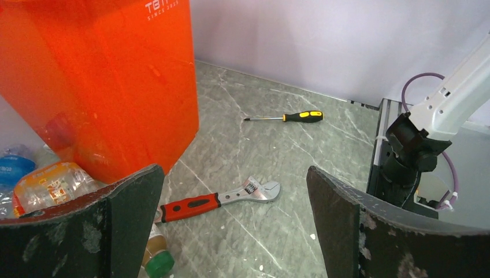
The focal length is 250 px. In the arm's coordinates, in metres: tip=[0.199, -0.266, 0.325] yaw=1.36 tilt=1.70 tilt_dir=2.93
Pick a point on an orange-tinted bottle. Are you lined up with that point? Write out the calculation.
Orange-tinted bottle: at (52, 183)
Going straight down, the gripper lands: below the image
Gap right in the image ~ -0.337 m
Gap up in the image ~ 0.167 m
Image right, in the arm's axes = (cos(yaw), sin(yaw)) = (cos(1.36), sin(1.36)) = (0.209, 0.978)
Image up, in the arm's axes = (-sin(yaw), cos(yaw)) = (-0.978, 0.209)
Move = gap right * image right + gap up * image up = -0.337 * (0.209, 0.978) + 0.167 * (-0.978, 0.209) = (-0.234, -0.295) m
Target = tip + move = (0.199, -0.266) + (-0.234, -0.295) = (-0.035, -0.561) m
Distance to move = sqrt((-0.234)**2 + (-0.295)**2) = 0.377 m
Lined up (within 0.02 m)? 0.377 >= 0.02, so no
